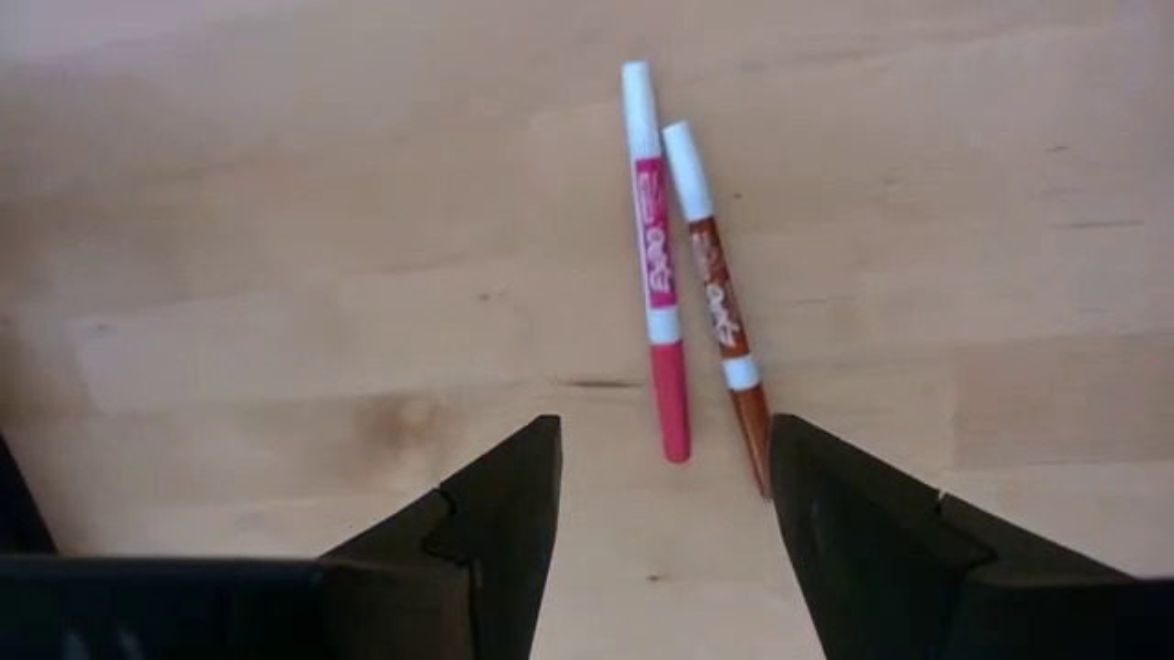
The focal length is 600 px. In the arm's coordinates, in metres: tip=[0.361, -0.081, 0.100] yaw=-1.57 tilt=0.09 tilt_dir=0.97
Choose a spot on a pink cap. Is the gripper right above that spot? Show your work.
Pink cap: at (670, 387)
Going straight down, the gripper lands at: (644, 311)
Offset right in the picture: about 0.009 m
Offset up in the picture: about -0.026 m
Picture right, in the arm's axes = (cos(yaw), sin(yaw)) = (cos(-1.57), sin(-1.57)) = (0.001, -1.000)
Picture up, in the arm's axes = (-sin(yaw), cos(yaw)) = (1.000, 0.001)
Move = offset right * picture right + offset up * picture up = 0.009 * (0.001, -1.000) + (-0.026) * (1.000, 0.001) = (-0.026, -0.009) m
New position = tip + move = (0.361, -0.081) + (-0.026, -0.009) = (0.335, -0.090) m
Length of the move = sqrt((-0.026)^2 + (-0.009)^2) = 0.028 m
Lined up (within 0.02 m)? 0.028 >= 0.02, so no
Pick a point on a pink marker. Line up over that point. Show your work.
Pink marker: at (646, 153)
Going straight down, the gripper lands at: (644, 311)
Offset right in the picture: about 0.000 m
Offset up in the picture: about 0.051 m
Picture right, in the arm's axes = (cos(yaw), sin(yaw)) = (cos(-1.57), sin(-1.57)) = (0.001, -1.000)
Picture up, in the arm's axes = (-sin(yaw), cos(yaw)) = (1.000, 0.001)
Move = offset right * picture right + offset up * picture up = 0.000 * (0.001, -1.000) + 0.051 * (1.000, 0.001) = (0.051, 0.000) m
New position = tip + move = (0.361, -0.081) + (0.051, 0.000) = (0.412, -0.081) m
Length of the move = sqrt(0.051^2 + 0.000^2) = 0.051 m
Lined up already (within 0.02 m)? 0.051 >= 0.02, so no
